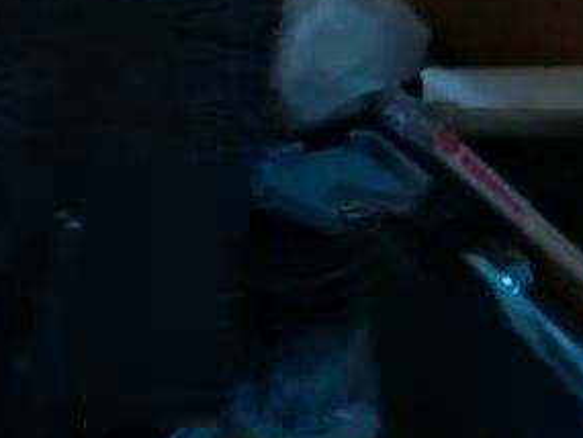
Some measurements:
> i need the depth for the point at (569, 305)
276mm
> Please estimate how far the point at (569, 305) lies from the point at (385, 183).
69mm
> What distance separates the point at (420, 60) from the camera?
304mm
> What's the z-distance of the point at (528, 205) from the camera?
270mm
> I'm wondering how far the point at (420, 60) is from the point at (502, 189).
63mm
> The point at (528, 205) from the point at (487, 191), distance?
15mm
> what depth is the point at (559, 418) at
81mm
